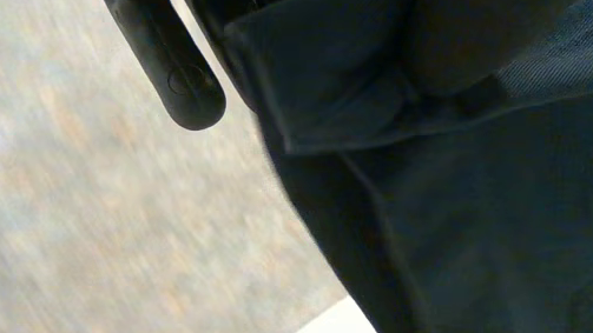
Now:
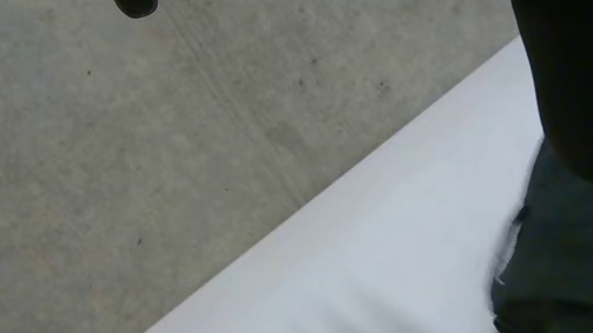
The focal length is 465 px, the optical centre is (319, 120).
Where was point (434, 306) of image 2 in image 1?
out of view
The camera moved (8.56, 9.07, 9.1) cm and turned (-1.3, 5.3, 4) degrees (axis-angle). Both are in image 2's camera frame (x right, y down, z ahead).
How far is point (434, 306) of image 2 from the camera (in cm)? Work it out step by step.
Match in image 1: out of view, so can't triangulate
Estimated depth ≈ 31.5 cm
